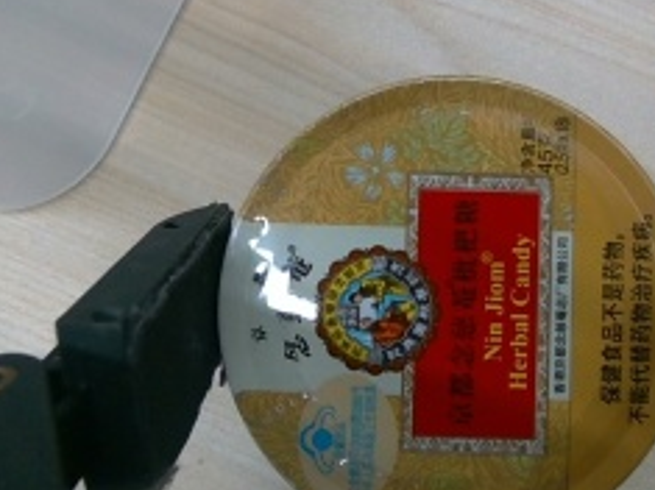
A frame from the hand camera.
Prompt: Need depth of the red label from the camera. A rough figure will do.
Response: approximately 8 centimetres

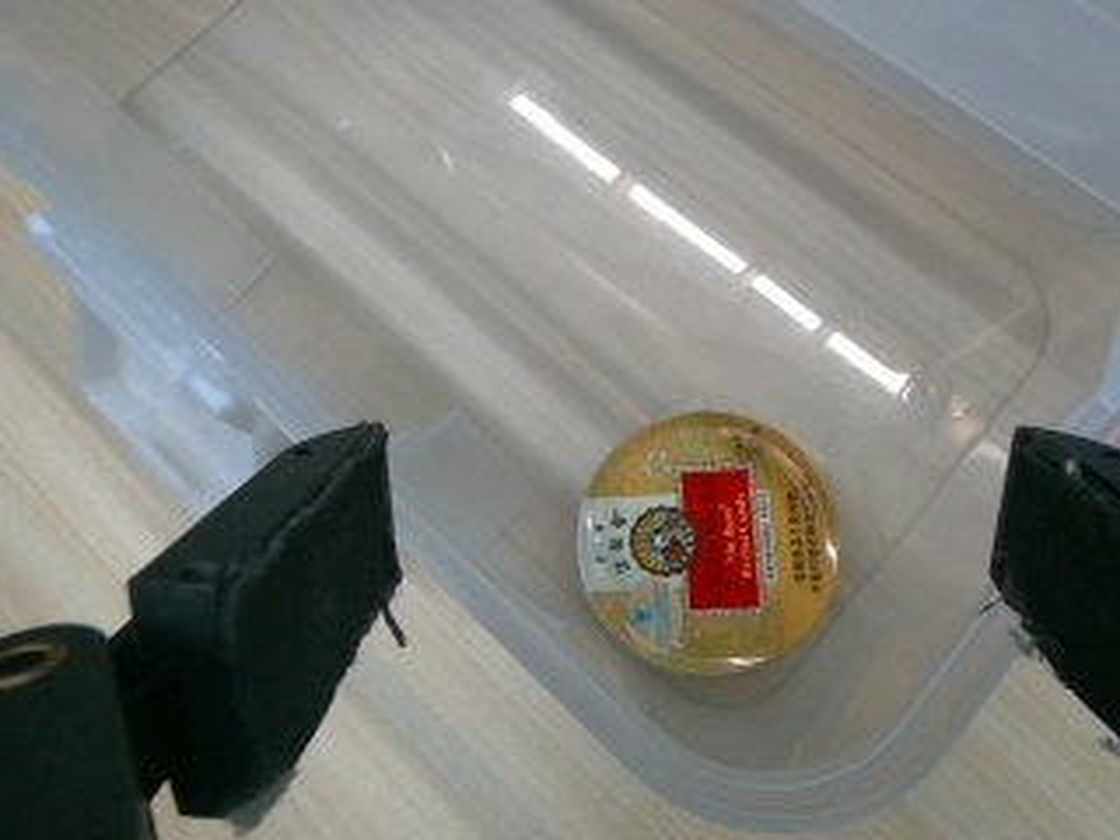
Prompt: Need depth of the round gold candy tin from the camera. A rough figure will do.
Response: approximately 20 centimetres

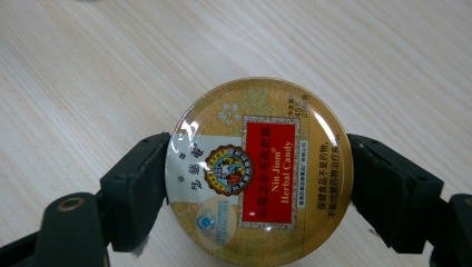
Prompt: Need depth of the red label from the camera. A rough figure will do.
Response: approximately 8 centimetres

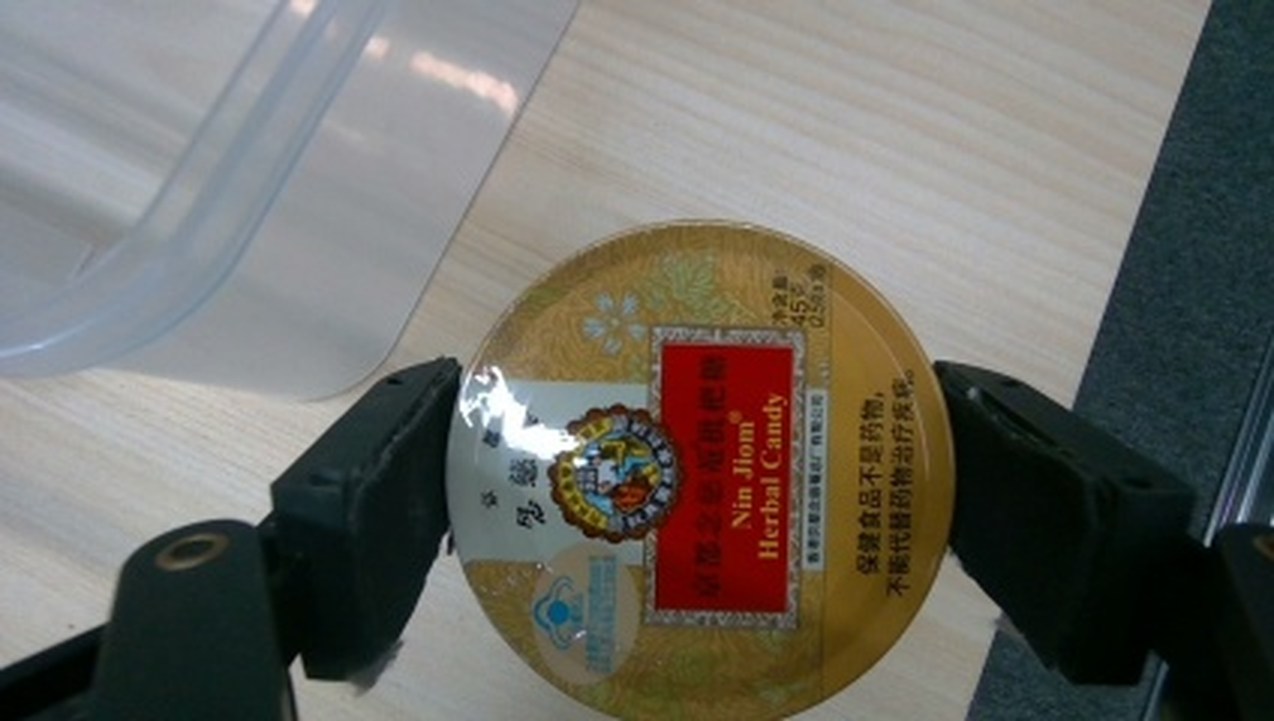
Prompt: Need depth of the red label from the camera. A rough figure will do.
Response: approximately 8 centimetres

